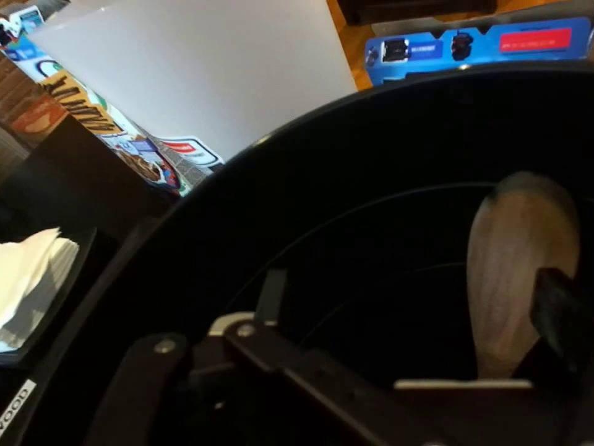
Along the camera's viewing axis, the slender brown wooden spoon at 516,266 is 7.5 inches out.
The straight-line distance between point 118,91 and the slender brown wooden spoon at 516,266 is 11.5 inches.
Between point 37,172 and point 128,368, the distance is 44.1 inches.
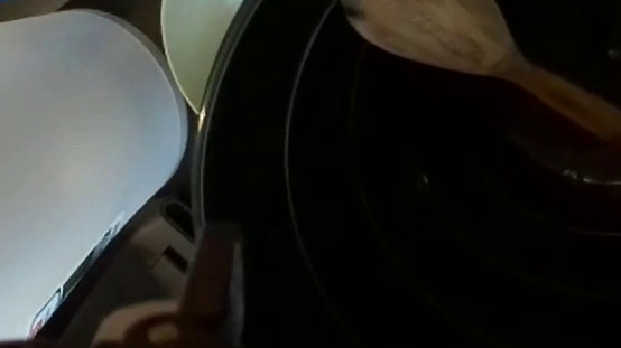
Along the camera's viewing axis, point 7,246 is 16.5 inches out.
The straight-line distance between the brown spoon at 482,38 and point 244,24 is 4.4 inches.
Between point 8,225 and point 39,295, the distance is 1.8 inches.
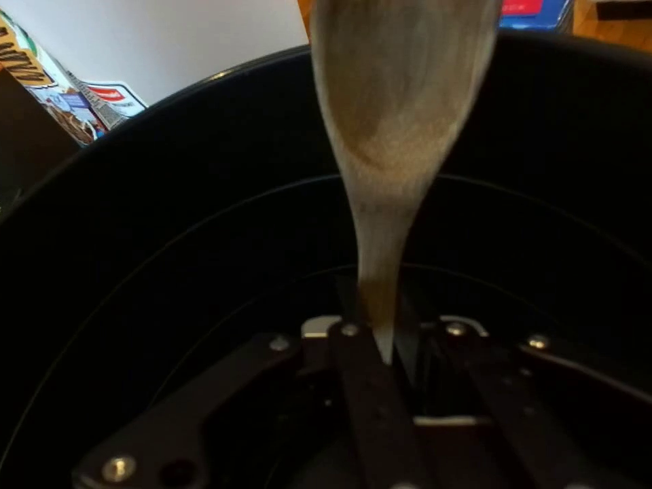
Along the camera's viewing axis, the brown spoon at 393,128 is 6.0 inches out.
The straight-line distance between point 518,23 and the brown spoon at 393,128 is 10.3 inches.
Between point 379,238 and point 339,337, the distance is 1.7 inches.
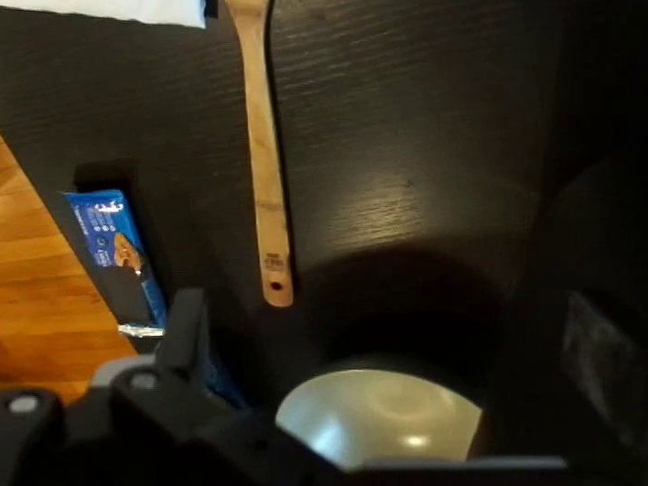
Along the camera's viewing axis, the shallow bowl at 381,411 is 19.4 inches out.
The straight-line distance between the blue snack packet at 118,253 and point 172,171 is 3.2 inches.
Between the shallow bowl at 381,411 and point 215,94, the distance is 10.0 inches.
